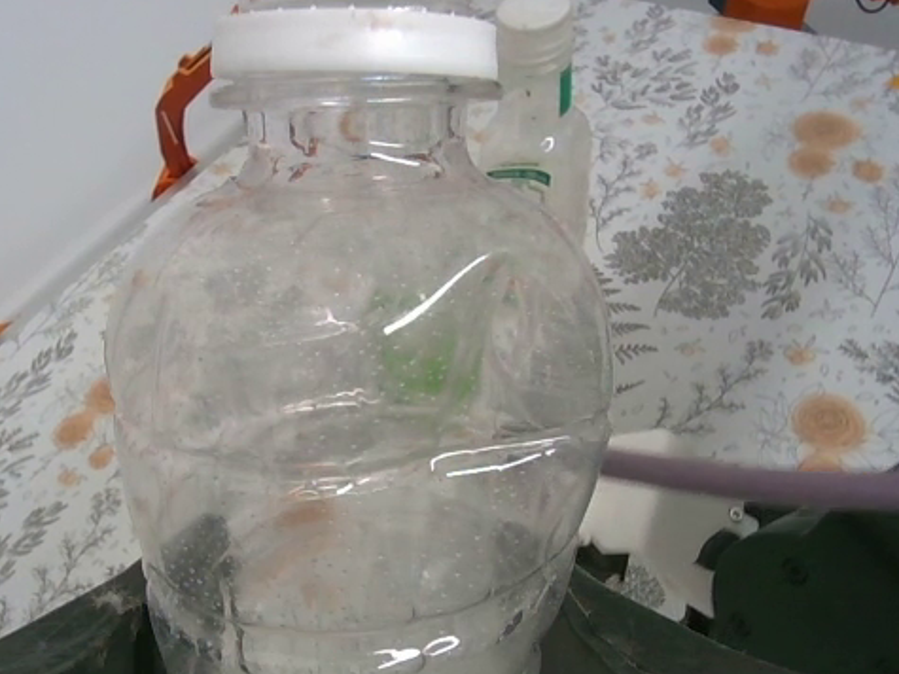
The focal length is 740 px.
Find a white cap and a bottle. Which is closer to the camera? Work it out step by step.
White cap: at (277, 42), depth ≈ 6.9 cm
Bottle: at (538, 137), depth ≈ 41.9 cm
Comparison: 6.9 < 41.9
Closer to the camera: white cap
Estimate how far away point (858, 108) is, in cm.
58.3
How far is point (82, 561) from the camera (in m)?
0.487
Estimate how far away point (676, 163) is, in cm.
58.6
